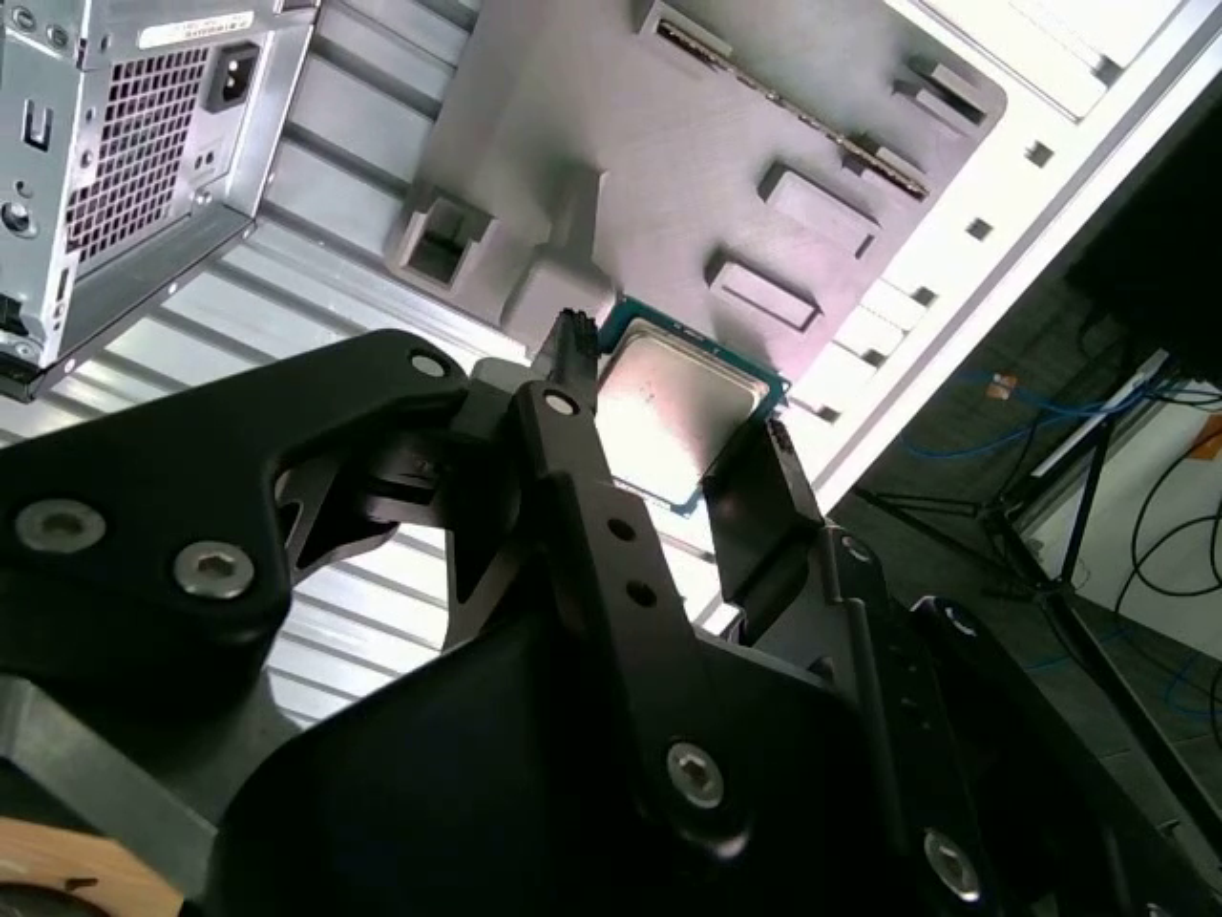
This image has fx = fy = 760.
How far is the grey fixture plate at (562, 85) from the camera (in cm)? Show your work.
Physical size ≈ 22.9 cm
Opposite edges: (439, 117), (931, 206)
Size in the image = √((931 − 439)² + (206 − 117)²) = 500 px
Depth = focal length × physical size ÷ size in the image = 760 × 22.9 ÷ 500 = 34.8 cm
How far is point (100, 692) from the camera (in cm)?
6.2
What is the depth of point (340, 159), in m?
0.347
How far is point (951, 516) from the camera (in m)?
1.488
